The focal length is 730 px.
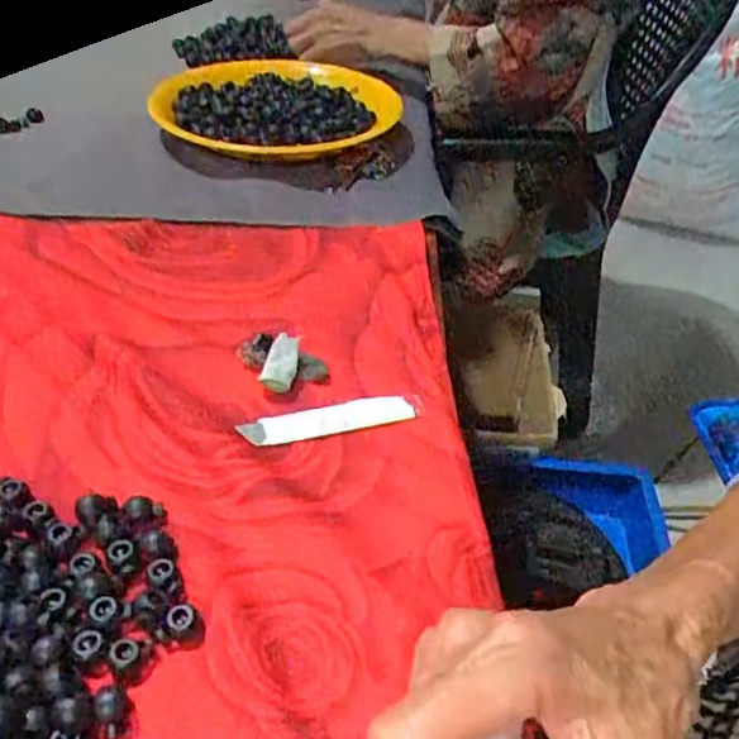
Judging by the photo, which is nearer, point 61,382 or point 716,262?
point 61,382

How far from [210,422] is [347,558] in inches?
4.61

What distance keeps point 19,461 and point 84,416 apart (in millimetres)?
41

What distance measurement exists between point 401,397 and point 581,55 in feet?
1.490

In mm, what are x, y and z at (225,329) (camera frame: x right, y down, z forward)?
(-95, -26, 481)

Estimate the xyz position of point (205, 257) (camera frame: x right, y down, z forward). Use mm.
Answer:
(-121, -83, 537)

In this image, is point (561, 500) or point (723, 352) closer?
point (561, 500)

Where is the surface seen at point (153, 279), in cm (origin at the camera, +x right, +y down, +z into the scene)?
(-15.5, -6.5, 52.1)

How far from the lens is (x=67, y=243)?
0.540 m

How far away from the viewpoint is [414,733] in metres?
0.190

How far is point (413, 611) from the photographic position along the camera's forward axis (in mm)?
338

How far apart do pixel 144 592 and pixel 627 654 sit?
0.206 m

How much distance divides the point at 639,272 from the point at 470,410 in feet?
2.385

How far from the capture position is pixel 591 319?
101.6cm

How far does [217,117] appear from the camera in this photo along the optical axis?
2.209ft

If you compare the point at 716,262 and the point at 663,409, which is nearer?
the point at 716,262

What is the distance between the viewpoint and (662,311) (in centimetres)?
160.7

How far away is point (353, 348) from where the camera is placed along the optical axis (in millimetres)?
477

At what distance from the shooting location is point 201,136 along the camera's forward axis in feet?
2.048

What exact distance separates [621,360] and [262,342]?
1.374 meters

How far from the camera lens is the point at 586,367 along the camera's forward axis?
104.9 cm

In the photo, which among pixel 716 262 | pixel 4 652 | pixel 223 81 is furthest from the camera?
pixel 716 262

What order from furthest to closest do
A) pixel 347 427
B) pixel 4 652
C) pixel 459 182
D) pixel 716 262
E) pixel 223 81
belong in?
pixel 716 262, pixel 459 182, pixel 223 81, pixel 347 427, pixel 4 652
